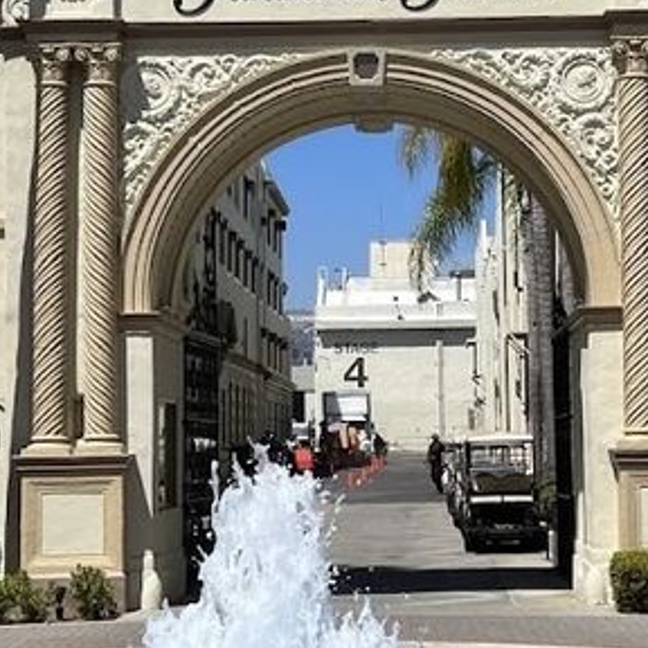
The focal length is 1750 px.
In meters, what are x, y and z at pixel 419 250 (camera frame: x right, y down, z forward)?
(2.27, -1.74, 41.53)

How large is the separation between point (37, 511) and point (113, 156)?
394cm

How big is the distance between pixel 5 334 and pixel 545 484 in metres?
12.6

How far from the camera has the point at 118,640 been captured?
16.5 metres

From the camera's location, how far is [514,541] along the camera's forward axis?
29.8 m

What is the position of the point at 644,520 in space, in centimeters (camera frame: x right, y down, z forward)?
(342, 210, 1869)

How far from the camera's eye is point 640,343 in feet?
62.2

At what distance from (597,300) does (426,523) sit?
65.0 feet

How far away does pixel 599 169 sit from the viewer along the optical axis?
19.3 metres

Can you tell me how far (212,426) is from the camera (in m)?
23.5

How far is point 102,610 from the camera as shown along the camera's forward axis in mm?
18408

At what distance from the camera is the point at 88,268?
1922 centimetres

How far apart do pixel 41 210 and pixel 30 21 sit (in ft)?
6.89

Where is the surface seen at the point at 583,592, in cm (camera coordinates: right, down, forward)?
(293, 303, 1977)

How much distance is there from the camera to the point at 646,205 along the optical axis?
1907cm

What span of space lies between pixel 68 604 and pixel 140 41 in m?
6.17

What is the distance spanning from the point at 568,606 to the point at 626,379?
257 centimetres

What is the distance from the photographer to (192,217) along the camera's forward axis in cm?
1997
